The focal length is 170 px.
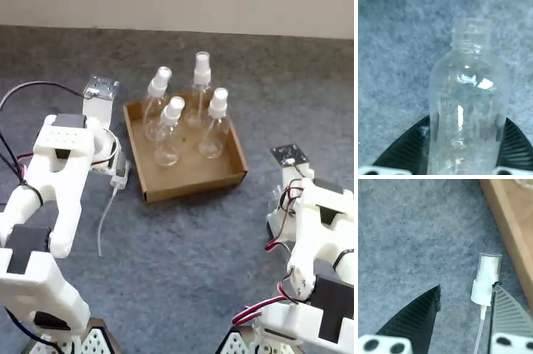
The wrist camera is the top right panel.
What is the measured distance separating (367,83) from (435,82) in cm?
4.6

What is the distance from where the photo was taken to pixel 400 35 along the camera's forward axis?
10.1 cm

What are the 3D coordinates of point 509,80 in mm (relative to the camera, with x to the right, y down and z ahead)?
(40, -5, 104)

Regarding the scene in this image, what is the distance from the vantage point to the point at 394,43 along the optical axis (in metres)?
0.103

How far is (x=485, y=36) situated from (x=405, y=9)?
0.047 m

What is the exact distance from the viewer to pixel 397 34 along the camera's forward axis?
10.1 cm

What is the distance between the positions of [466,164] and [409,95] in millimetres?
65

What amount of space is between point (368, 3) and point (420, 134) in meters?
0.080

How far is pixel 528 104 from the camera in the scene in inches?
4.39

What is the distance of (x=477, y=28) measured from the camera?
0.306ft

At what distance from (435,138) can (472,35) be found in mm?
71

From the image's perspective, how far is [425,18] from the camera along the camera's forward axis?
0.317 feet

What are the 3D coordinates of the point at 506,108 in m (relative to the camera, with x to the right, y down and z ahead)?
(0.040, 0.014, 0.109)

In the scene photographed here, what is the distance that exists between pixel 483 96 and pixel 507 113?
0.023 m

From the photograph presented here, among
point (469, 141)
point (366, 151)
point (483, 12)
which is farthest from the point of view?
point (366, 151)

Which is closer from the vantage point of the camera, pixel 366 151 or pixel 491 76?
pixel 491 76

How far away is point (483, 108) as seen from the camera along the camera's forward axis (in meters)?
0.106

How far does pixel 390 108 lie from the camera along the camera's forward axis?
0.398ft

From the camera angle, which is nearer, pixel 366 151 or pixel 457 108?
pixel 457 108

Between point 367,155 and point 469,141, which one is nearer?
point 469,141

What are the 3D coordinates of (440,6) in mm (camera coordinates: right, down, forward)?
(-3, -45, 94)

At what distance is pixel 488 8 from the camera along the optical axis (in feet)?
0.301

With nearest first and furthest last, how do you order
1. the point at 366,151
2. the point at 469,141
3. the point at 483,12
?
1. the point at 483,12
2. the point at 469,141
3. the point at 366,151
